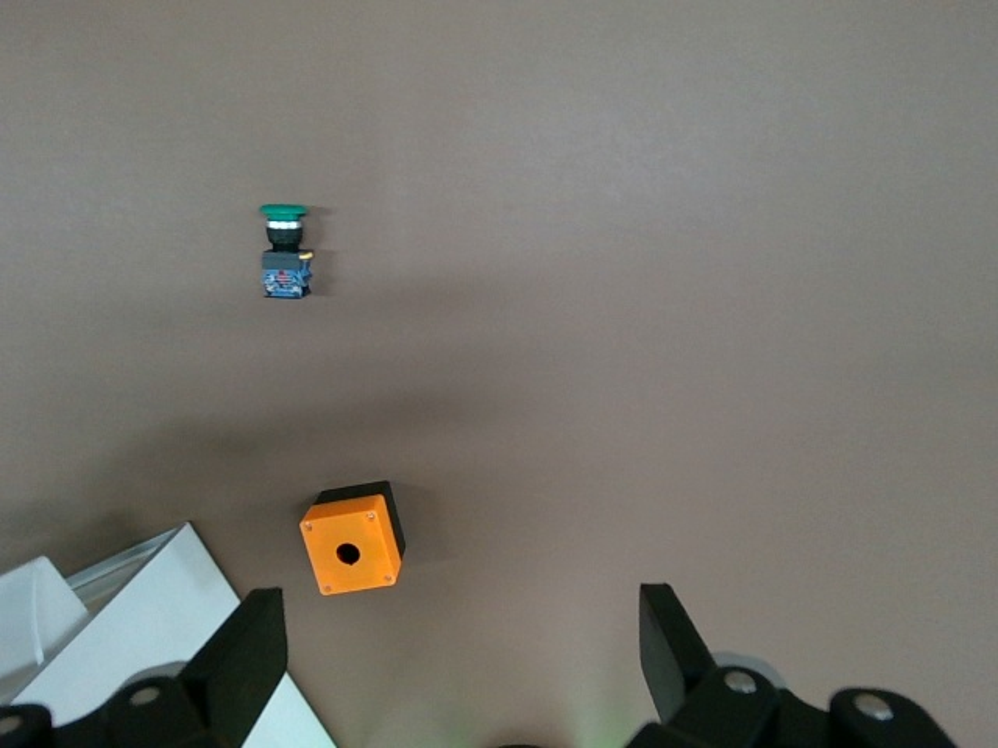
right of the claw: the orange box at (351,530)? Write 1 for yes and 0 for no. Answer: 0
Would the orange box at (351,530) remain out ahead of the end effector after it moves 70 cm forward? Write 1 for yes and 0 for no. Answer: 0
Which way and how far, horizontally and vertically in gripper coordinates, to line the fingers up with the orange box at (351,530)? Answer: 12.1 cm left / 12.1 cm down
